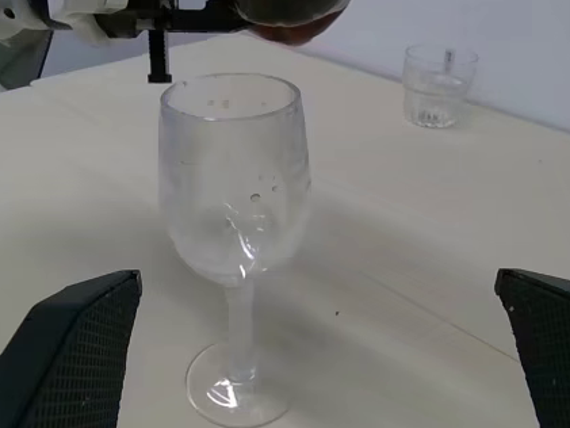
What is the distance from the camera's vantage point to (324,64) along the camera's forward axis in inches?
31.45

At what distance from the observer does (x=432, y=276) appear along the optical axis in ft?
1.35

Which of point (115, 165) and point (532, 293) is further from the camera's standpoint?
point (115, 165)

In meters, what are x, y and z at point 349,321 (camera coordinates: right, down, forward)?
(0.044, 0.074, 0.368)

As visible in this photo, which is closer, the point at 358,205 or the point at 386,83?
the point at 358,205

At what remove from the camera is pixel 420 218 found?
1.571ft

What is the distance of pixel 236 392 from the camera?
1.027 feet

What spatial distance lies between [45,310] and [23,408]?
0.02 m

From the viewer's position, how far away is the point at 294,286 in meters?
0.40

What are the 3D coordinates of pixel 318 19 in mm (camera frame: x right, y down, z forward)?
(16, -95, 267)

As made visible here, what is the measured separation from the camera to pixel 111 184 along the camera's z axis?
1.659 ft

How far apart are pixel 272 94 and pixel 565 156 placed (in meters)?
0.47

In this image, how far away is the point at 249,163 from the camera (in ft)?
0.70

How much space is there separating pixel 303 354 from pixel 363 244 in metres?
0.13

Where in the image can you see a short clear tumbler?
(435, 86)

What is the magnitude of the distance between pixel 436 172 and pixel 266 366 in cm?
30.7

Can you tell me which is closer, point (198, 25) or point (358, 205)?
point (198, 25)

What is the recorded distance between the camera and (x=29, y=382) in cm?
6.2
